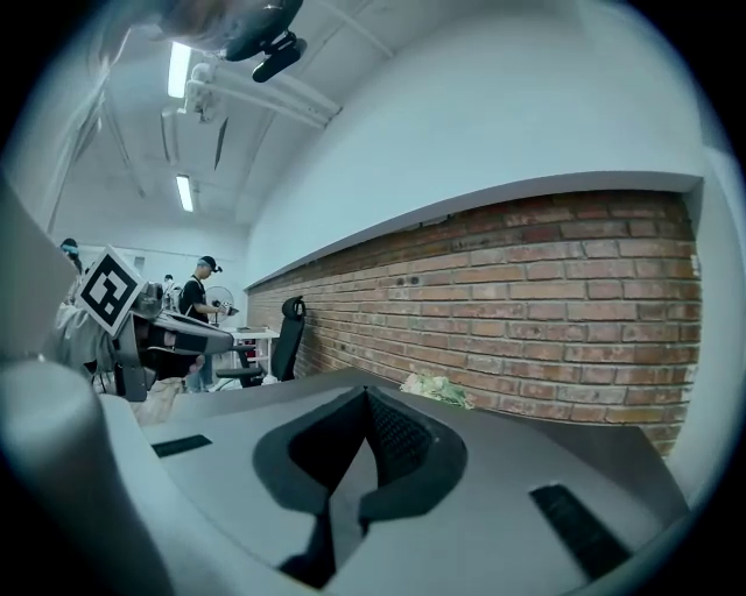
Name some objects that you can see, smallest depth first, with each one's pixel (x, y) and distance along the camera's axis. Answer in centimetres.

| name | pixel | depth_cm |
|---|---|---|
| black office chair | [294, 310] | 114.0 |
| white desk | [241, 334] | 152.2 |

